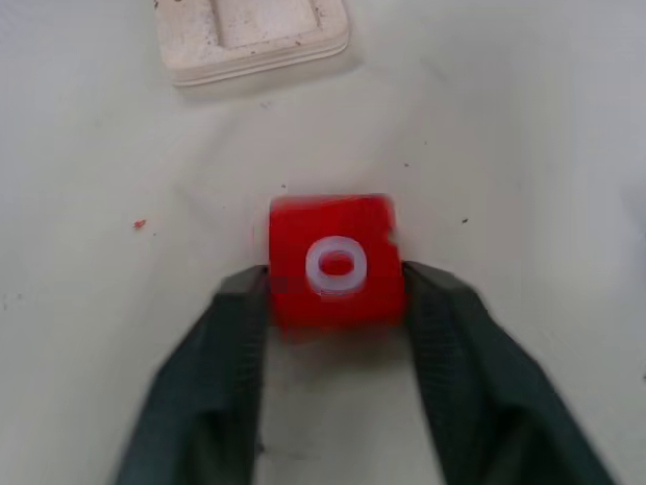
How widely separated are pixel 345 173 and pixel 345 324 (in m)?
0.045

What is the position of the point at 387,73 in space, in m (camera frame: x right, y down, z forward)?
(0.020, -0.053, 0.129)

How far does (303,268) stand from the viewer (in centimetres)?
9.4

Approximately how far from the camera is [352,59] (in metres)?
0.131

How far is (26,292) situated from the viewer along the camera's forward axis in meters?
0.107

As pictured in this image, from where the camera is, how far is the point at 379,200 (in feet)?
0.331

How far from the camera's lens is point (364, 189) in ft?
0.383

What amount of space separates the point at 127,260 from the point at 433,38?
0.381ft

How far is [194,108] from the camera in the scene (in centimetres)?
12.4

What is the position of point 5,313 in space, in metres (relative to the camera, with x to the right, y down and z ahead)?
(-0.083, 0.019, 0.105)

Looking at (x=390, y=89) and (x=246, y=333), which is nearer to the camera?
(x=246, y=333)

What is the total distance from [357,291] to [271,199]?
0.130 feet

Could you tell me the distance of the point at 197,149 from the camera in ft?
0.395

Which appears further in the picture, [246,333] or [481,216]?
[481,216]

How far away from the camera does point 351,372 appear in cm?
9.9

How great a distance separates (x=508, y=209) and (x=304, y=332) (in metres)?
0.066

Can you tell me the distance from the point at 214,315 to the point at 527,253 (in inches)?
3.32

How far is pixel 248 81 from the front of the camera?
0.127 m

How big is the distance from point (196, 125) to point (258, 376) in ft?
0.259

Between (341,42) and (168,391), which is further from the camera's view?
(341,42)

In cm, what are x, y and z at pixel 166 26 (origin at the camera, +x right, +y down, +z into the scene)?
(-4.7, -6.5, 12.2)
